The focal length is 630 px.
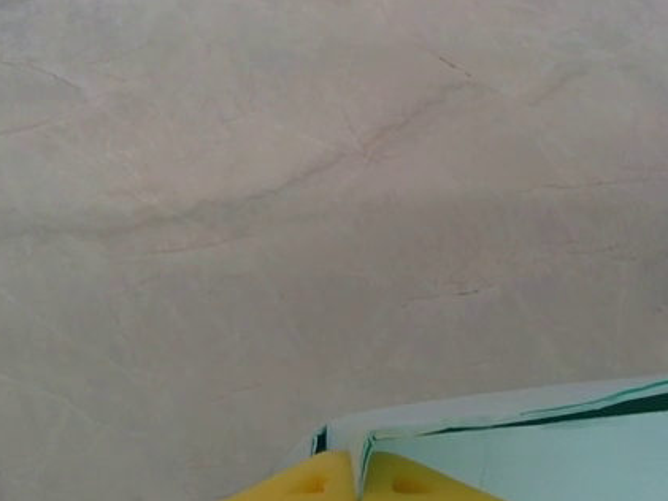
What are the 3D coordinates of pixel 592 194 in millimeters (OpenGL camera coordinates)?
(113, 25, -268)

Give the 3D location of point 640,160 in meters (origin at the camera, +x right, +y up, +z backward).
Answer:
(0.140, 0.041, -0.279)

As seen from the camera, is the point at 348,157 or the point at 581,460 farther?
the point at 348,157

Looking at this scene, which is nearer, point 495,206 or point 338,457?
point 338,457

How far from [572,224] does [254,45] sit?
0.16 m

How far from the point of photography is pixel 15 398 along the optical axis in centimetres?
20.3

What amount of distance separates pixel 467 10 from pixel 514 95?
0.178 ft

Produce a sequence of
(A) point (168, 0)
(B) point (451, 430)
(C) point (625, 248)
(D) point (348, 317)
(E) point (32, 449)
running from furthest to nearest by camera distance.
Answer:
(A) point (168, 0), (C) point (625, 248), (D) point (348, 317), (E) point (32, 449), (B) point (451, 430)

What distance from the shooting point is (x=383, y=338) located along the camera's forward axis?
22.7cm

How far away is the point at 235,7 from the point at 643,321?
0.734 feet

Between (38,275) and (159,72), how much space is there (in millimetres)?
100

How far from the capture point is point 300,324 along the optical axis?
8.89 inches

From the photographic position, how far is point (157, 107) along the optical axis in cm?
25.9

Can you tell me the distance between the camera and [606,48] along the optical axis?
308 millimetres

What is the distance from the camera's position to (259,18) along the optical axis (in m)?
0.29

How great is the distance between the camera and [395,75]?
282 mm

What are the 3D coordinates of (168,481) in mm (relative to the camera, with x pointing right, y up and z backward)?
(-52, -73, -198)

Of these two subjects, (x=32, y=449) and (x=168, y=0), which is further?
(x=168, y=0)

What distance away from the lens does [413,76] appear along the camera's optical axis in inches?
11.15

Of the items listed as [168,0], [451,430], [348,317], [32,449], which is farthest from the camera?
[168,0]

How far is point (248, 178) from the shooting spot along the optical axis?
24.9cm

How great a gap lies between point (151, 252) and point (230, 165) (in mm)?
48

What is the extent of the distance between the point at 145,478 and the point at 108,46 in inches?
7.00
